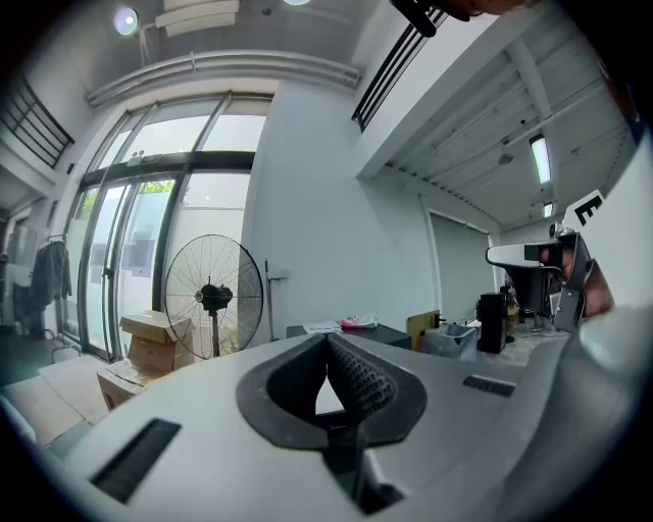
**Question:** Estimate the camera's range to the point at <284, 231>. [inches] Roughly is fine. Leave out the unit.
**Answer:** 57

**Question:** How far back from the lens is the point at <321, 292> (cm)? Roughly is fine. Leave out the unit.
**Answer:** 146

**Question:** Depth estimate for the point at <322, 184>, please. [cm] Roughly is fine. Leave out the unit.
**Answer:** 171

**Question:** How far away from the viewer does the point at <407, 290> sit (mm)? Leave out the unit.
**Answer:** 1836

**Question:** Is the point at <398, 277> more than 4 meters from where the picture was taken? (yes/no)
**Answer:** No

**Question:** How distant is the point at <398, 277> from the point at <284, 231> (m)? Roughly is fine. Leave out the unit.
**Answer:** 1.45

